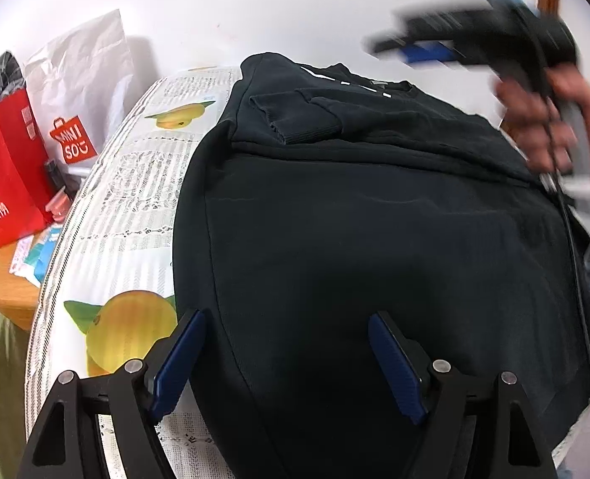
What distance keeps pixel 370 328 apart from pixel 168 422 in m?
0.100

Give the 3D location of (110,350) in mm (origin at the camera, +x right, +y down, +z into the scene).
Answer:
(-92, 55, 96)

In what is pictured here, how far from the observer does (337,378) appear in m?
0.100

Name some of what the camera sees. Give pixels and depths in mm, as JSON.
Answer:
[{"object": "fruit-print tablecloth", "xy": [123, 206], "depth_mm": 158}]

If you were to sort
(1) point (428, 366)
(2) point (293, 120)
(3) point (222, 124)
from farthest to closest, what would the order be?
(2) point (293, 120)
(3) point (222, 124)
(1) point (428, 366)

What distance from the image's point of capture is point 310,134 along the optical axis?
207 mm

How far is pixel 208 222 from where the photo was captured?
14.5 cm

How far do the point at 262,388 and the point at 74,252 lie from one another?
149 millimetres

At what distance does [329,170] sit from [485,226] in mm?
140

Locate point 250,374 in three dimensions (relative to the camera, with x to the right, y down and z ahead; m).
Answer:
(-0.019, 0.057, 0.098)

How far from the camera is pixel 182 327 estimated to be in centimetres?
8.8

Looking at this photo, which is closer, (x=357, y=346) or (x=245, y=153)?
(x=357, y=346)

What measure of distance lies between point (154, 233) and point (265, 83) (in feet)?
0.748

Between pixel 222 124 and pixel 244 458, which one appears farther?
pixel 222 124

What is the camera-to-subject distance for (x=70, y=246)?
129 mm

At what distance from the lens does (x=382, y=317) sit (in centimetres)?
10.0

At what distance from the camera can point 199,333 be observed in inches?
3.74

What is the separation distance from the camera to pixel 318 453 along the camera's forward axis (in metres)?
0.078
